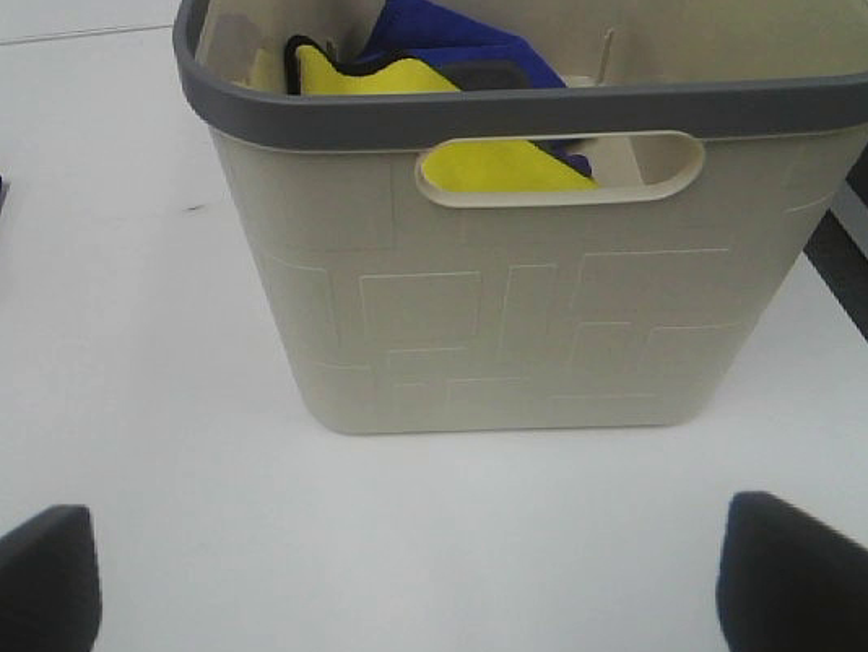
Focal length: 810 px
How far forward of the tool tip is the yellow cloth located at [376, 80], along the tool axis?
About 415 mm.
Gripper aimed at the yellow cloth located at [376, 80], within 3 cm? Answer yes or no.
No.
